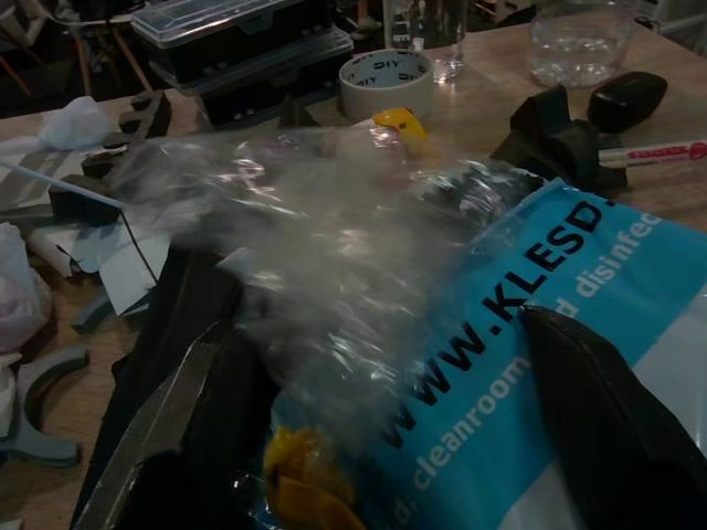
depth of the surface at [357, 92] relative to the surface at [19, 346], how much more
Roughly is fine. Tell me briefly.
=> 7 inches farther.
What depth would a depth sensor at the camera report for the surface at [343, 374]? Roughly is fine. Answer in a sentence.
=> It's roughly 4 inches from the lens.
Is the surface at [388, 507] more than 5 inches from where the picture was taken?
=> no
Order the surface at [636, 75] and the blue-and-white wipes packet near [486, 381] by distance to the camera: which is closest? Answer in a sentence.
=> Pretty sure it's the blue-and-white wipes packet near [486, 381].
